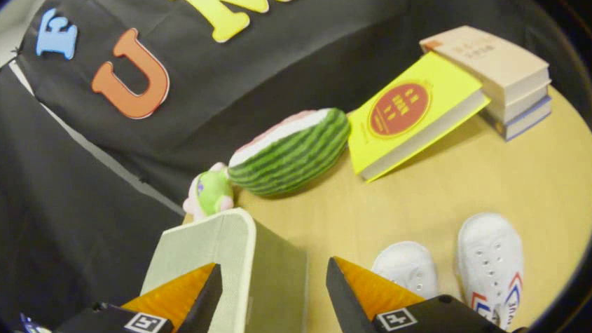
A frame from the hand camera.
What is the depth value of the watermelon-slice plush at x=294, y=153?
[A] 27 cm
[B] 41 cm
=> [B]
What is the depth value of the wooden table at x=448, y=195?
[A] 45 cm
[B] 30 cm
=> [B]
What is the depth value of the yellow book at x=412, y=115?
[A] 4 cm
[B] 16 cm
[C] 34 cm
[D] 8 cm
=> [C]
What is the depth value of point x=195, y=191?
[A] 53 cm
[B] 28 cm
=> [A]
